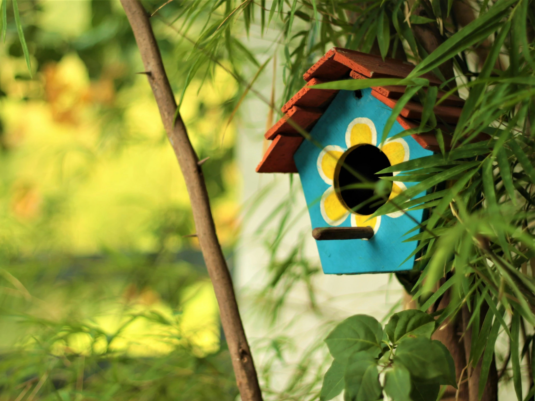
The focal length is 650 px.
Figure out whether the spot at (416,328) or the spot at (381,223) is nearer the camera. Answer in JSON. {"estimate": "spot at (416,328)"}
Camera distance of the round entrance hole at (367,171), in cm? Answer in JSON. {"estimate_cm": 63.9}
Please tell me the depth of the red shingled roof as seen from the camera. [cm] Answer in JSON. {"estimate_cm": 58.0}
